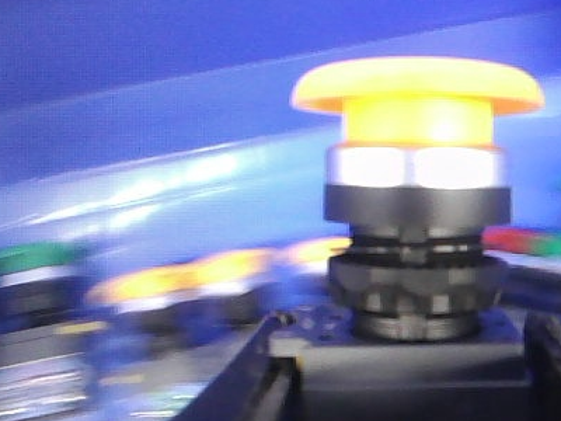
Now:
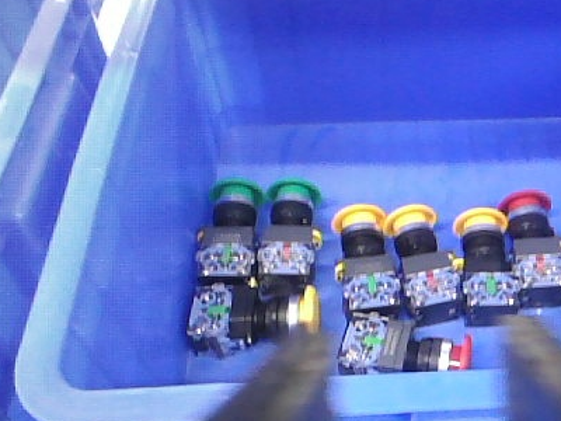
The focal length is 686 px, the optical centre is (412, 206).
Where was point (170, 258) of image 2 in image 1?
out of view
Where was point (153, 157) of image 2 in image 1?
out of view
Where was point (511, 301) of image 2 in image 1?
hidden
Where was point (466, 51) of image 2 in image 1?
out of view
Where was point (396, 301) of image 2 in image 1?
out of view
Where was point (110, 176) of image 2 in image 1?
out of view
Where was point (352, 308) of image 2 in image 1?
out of view
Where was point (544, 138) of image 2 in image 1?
hidden
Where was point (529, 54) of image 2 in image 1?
out of view
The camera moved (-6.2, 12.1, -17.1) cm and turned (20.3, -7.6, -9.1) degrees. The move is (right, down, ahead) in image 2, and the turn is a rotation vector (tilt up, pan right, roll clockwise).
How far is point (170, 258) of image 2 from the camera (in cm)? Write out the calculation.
Same point in image 1: out of view, so can't triangulate
Estimated depth: about 39.9 cm
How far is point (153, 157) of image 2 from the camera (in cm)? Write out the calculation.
Same point in image 1: out of view, so can't triangulate
Estimated depth: about 38.0 cm
